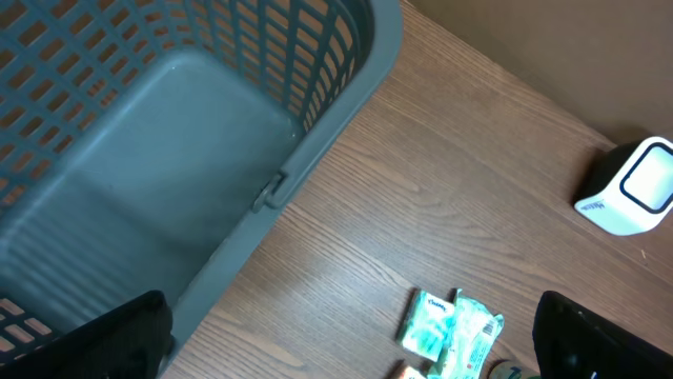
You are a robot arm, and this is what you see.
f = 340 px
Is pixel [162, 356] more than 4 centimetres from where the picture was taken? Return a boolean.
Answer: True
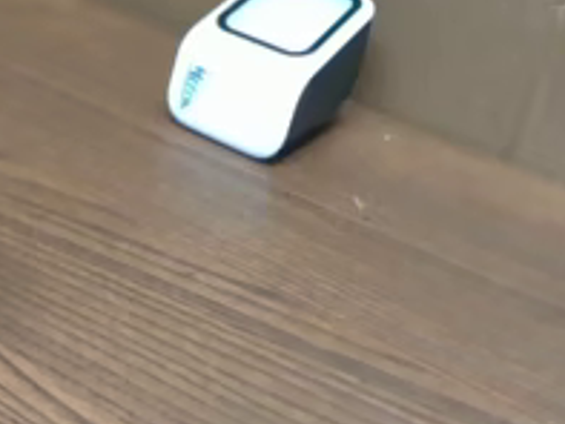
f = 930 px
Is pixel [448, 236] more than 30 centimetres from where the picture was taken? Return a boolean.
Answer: True
